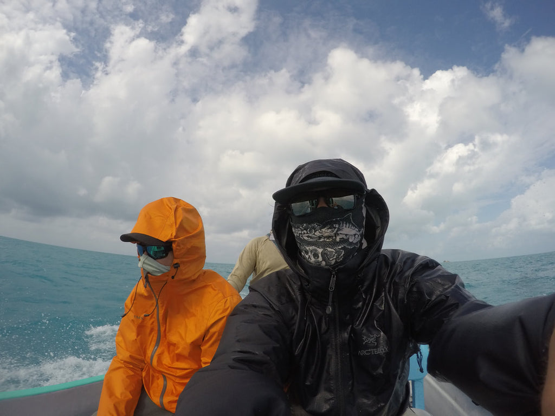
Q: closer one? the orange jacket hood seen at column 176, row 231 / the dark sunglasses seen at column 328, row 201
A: The dark sunglasses
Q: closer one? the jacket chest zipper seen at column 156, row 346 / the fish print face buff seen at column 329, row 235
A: The fish print face buff
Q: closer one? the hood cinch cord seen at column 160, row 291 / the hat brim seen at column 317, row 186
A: The hat brim
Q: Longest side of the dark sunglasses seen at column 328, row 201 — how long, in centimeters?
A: 14.2cm
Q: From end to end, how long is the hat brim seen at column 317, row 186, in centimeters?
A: 18.5cm
